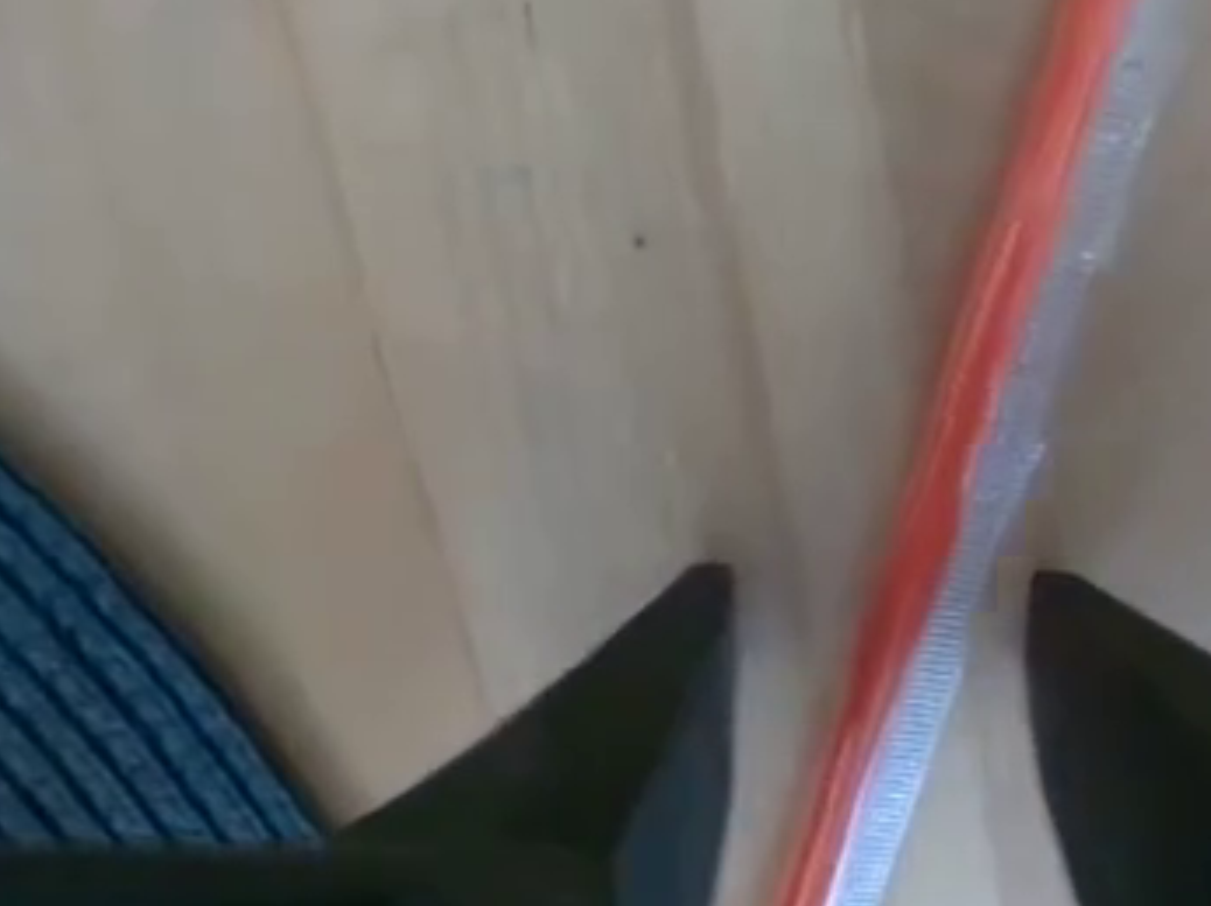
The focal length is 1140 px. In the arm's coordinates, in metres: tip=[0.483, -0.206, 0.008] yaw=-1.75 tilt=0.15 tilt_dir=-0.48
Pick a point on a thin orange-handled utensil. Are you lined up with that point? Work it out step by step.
Thin orange-handled utensil: at (1002, 355)
Going straight down, the gripper lands at: (877, 640)
Offset right in the picture ≈ 0.010 m
Offset up in the picture ≈ 0.027 m
Picture right, in the arm's axes = (cos(yaw), sin(yaw)) = (cos(-1.75), sin(-1.75)) = (-0.178, -0.984)
Picture up, in the arm's axes = (-sin(yaw), cos(yaw)) = (0.984, -0.178)
Move = offset right * picture right + offset up * picture up = 0.010 * (-0.178, -0.984) + 0.027 * (0.984, -0.178) = (0.025, -0.015) m
Goal = tip + move = (0.483, -0.206) + (0.025, -0.015) = (0.508, -0.221) m
Length of the move = sqrt(0.025^2 + (-0.015)^2) = 0.029 m
Lined up (within 0.02 m)? 0.029 >= 0.02, so no
